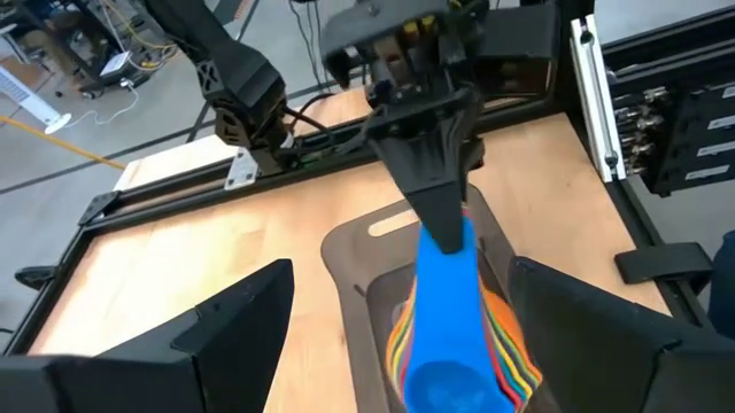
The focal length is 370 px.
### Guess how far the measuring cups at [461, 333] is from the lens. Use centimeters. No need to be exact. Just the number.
20

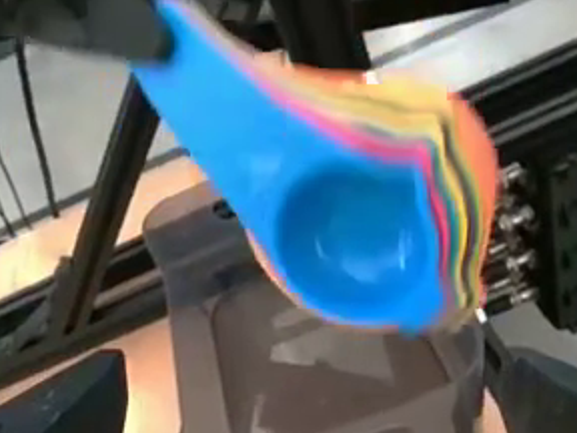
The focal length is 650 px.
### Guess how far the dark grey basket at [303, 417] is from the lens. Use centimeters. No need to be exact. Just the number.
34

